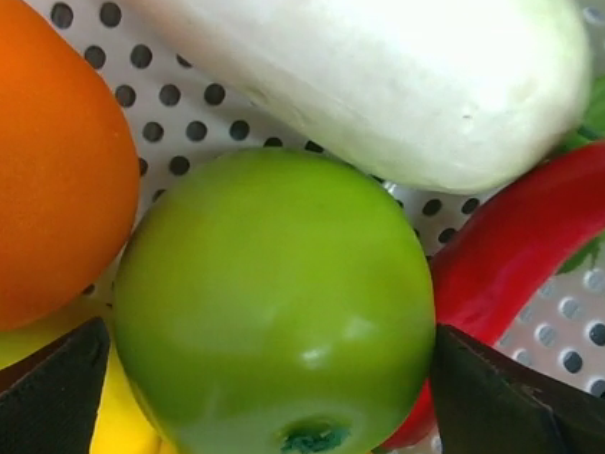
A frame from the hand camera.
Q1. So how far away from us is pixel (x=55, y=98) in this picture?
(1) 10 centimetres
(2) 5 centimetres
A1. (1)

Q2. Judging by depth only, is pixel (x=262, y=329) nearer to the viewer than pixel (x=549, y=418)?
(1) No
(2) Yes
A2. (1)

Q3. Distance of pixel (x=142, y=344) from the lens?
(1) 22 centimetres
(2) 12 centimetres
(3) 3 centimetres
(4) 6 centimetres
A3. (2)

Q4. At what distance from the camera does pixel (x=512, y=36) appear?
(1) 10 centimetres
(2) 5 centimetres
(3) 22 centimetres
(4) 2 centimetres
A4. (1)

